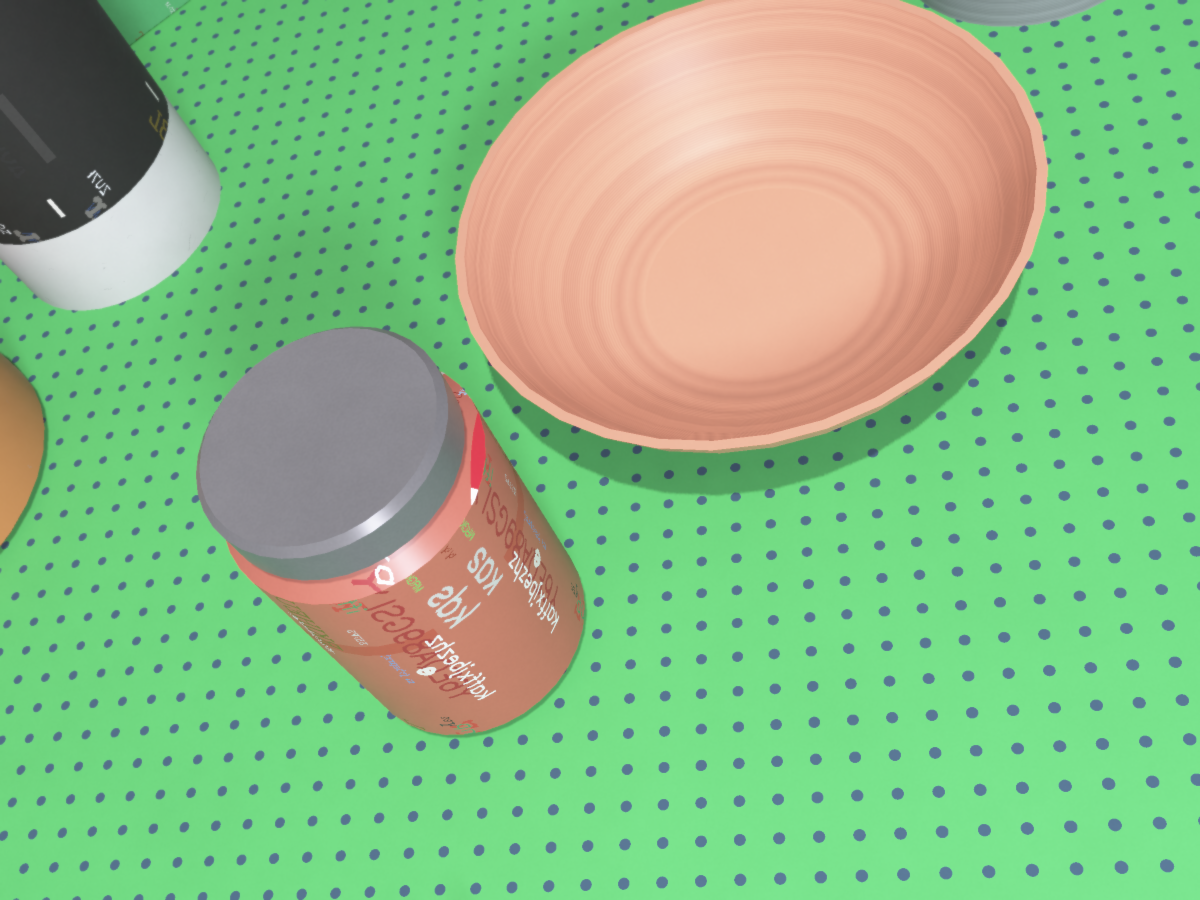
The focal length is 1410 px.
Depth to the surface at (x=501, y=100), please. Measure in centimetres. Number only. -> 54.2
Give me the range from the camera to the jar seen at (x=392, y=529). Measure in centimetres. Number only. -> 31.6
The surface at (x=297, y=91) is how far from the camera? Measure in centimetres. Number only. -> 57.8
Need depth of the bowl seen at (x=751, y=221) from the camera. Measure in centimetres. Number only. -> 47.1
